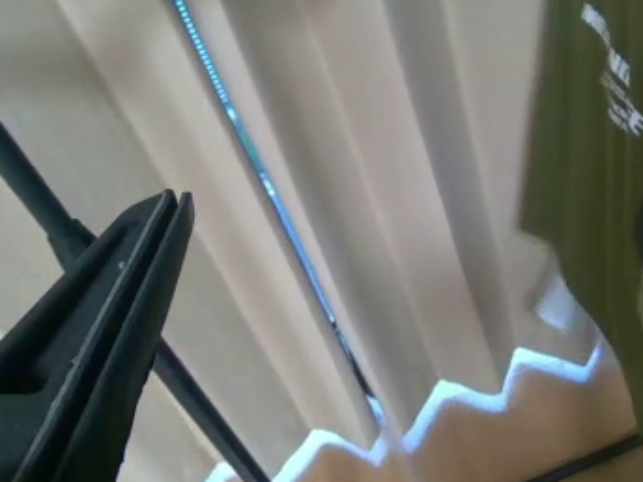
> The surface at (83,25) or the surface at (27,277), farther from camera? Answer in JSON.
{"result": "surface at (27,277)"}
> Can you tell how far the surface at (593,460) is from the camera (metres)? Answer in JSON.
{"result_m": 0.996}
> Say the depth of the surface at (85,28). Use metres. Answer in JSON.
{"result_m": 0.536}
> distance camera the surface at (83,0)
Use metres. Answer in JSON.
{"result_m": 0.519}
> What's the depth to the surface at (34,19) (metres)? Answer in JSON.
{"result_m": 0.532}
> Between the surface at (593,460) and the surface at (83,25), what's the distance (metres)? Answer in JSON.
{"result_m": 0.984}
